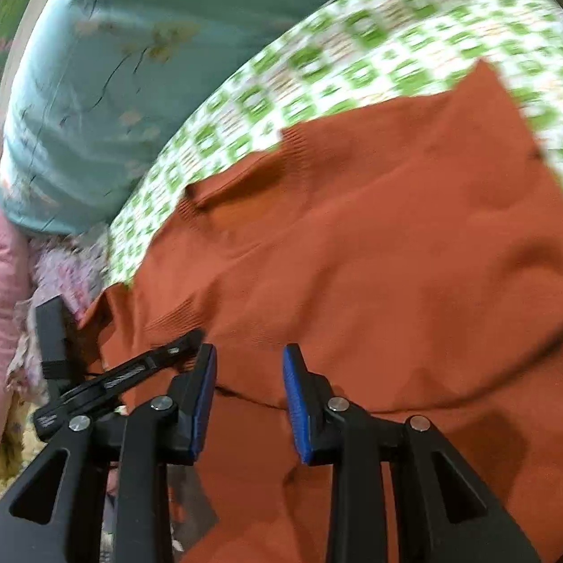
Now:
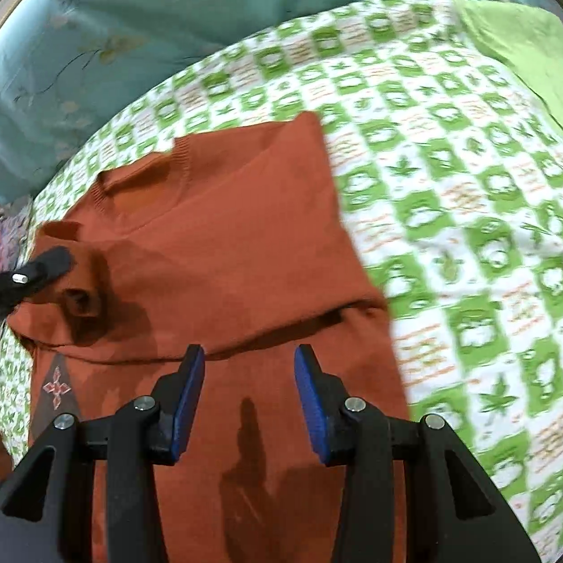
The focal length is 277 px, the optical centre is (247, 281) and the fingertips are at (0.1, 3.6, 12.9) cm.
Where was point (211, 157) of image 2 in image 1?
[337, 149]
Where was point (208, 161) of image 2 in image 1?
[335, 154]
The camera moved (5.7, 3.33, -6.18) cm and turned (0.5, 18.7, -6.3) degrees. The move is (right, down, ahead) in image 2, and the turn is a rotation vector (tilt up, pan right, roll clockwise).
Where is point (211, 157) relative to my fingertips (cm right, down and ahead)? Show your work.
In image 1: (337, 149)
Lens distortion: too large to triangulate
Estimated depth ≈ 28.2 cm
Right of the camera ≈ -3.9 cm
Down from the camera ≈ -13.6 cm
From the fingertips = (right, down, depth) - fingertips = (-3.9, -13.6, 28.2) - (0.1, 3.6, 12.9) = (-4.0, -17.2, 15.3) cm
Between the fingers? no
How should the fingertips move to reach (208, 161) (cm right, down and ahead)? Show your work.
In image 1: (335, 154)
Lens distortion: too large to triangulate
Estimated depth ≈ 28.3 cm
Right of the camera ≈ -4.2 cm
Down from the camera ≈ -13.2 cm
From the fingertips = (right, down, depth) - fingertips = (-4.2, -13.2, 28.3) - (0.1, 3.6, 12.9) = (-4.3, -16.8, 15.4) cm
Between the fingers? no
